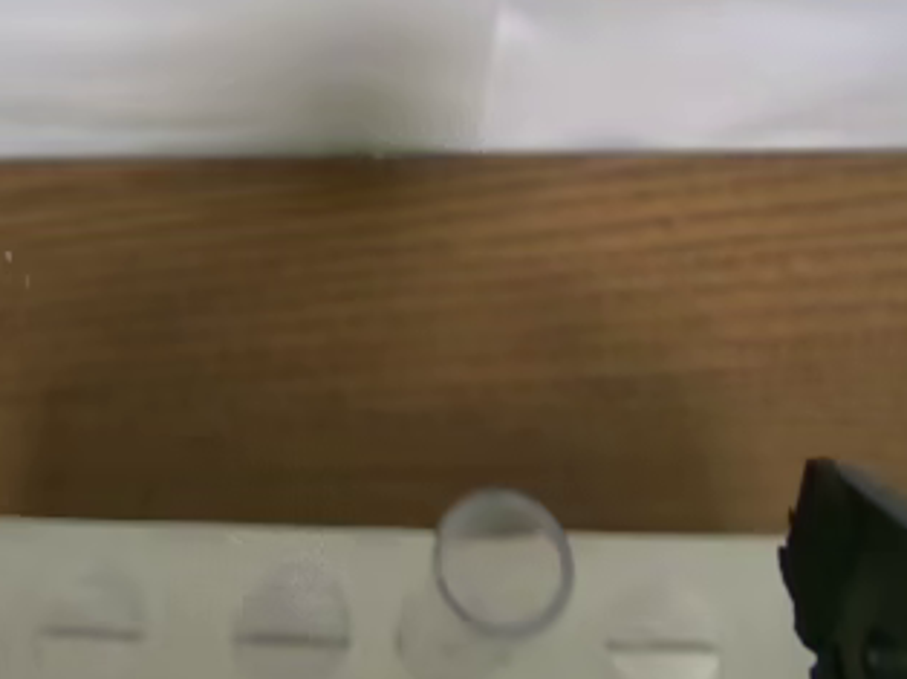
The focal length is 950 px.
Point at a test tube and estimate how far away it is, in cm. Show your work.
Position in the image: (492, 602)
Edges: (403, 663), (550, 516)
Apparent size = √((550 − 403)² + (663 − 516)²) = 208 px
Real size ≈ 3.3 cm
Distance = focal length × real size ÷ apparent size = 950 × 3.3 ÷ 208 = 15.1 cm
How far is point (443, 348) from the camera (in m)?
0.271
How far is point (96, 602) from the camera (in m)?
0.148
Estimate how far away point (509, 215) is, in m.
0.296
